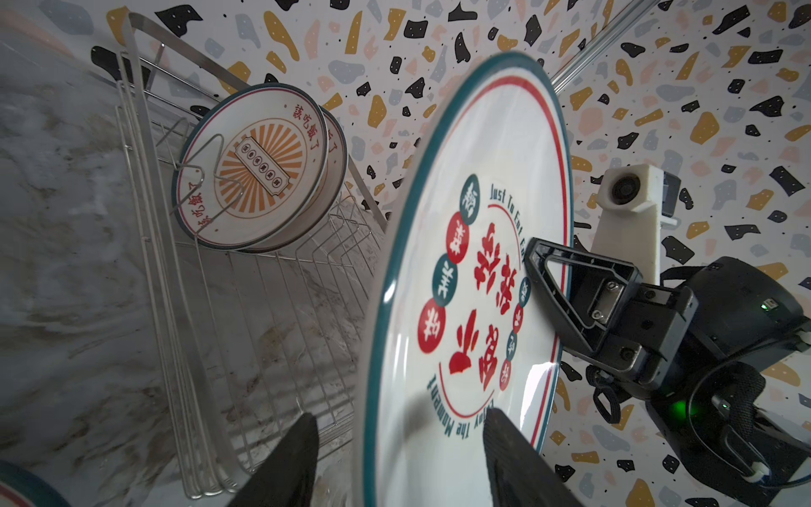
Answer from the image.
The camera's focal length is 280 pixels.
[request] which way from the gripper is the plate @ (266, 127) in the image, left or right?
[reply] left
[request] Are my jaws positioned on the right of the dish rack @ (257, 319)?
[reply] Yep
[request] In this image, which way should the gripper move vertically to get closer to the plate @ (266, 127)? Answer up or down.
[reply] up
[request] In the camera image, is the plate @ (266, 127) up or down from the dish rack @ (257, 319)?
[reply] up
